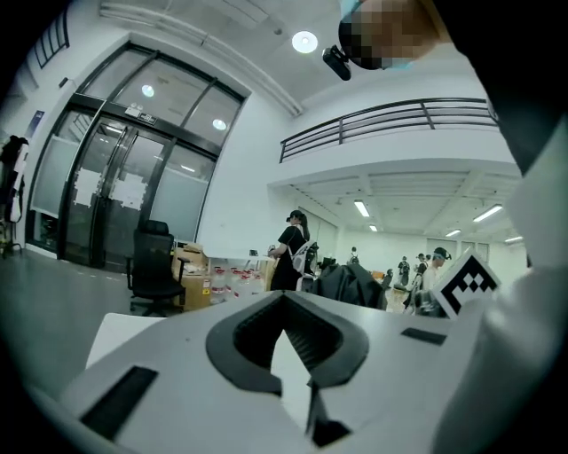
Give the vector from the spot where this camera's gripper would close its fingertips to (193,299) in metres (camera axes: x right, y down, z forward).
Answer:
(-1.163, 0.889, 1.301)

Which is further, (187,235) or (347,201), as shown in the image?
(347,201)

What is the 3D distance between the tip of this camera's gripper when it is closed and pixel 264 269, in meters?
2.492

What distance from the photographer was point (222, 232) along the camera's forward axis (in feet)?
7.872

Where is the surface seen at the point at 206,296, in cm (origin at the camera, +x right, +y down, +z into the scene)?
(-104.0, 94.9, 153.7)

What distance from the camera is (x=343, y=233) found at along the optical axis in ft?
20.161

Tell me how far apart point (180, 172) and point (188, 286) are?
1.979 m

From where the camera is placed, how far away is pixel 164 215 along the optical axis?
188.7 cm

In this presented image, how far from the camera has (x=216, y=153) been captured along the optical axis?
7.672ft

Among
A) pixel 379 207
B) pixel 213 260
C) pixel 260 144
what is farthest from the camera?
pixel 379 207

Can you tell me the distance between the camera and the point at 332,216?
5427 mm

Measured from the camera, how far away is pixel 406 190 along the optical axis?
2.237m

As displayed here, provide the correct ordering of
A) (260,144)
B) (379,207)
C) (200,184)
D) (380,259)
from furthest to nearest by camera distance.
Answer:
(380,259) > (379,207) > (260,144) > (200,184)

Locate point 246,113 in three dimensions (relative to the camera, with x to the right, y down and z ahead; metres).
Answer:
(-0.849, -2.573, 2.449)

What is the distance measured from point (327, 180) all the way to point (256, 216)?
175.4 cm

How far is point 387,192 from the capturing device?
2527mm

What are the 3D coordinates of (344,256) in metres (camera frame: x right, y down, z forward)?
(2.861, 1.436, 5.896)

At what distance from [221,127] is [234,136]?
47.6 cm

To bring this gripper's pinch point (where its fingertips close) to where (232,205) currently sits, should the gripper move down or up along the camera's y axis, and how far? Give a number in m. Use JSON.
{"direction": "up", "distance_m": 0.464}

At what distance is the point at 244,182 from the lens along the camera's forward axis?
8.640 feet

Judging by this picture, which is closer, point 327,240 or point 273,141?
point 273,141

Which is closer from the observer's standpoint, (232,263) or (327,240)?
(232,263)

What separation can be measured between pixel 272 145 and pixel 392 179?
2793mm

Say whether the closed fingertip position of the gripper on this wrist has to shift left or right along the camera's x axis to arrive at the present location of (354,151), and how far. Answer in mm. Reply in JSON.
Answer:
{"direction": "right", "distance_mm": 1049}

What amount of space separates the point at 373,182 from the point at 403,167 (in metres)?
1.040

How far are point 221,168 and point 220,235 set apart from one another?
127.7 cm

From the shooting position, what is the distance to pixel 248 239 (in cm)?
279.6
